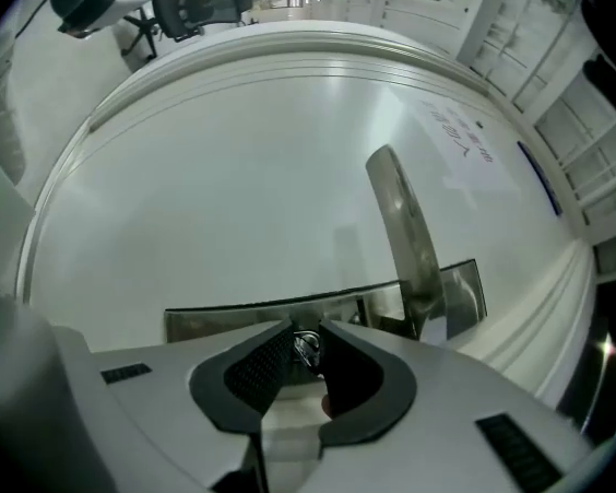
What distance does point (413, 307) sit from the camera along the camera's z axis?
7.8cm

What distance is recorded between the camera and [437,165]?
0.607ft

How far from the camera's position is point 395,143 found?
19.3 cm

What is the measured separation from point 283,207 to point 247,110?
0.671 ft

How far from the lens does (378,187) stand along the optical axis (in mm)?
102

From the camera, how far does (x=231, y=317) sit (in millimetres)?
123

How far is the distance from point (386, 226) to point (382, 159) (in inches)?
1.76

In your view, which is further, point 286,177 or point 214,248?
point 286,177

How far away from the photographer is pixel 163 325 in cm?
11.9

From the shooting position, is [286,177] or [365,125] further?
[365,125]

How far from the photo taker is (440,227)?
15.6cm

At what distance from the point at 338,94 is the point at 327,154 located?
17.7 centimetres

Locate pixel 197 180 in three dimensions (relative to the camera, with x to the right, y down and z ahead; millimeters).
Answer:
(-133, -78, 168)

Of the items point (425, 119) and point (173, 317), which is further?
point (425, 119)

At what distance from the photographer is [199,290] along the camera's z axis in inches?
5.19

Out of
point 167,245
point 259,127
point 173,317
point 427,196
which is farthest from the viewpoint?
point 259,127

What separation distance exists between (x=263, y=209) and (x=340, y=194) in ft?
0.26

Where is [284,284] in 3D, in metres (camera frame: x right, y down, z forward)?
(-0.020, 0.032, 0.136)

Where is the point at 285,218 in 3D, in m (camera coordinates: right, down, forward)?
(-0.021, -0.027, 0.155)

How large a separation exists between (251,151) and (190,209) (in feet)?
0.33

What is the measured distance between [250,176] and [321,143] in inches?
3.86

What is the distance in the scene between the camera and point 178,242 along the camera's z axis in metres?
0.14

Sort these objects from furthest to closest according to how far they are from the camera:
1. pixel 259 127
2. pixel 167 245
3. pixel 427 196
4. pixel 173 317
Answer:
1. pixel 259 127
2. pixel 427 196
3. pixel 167 245
4. pixel 173 317
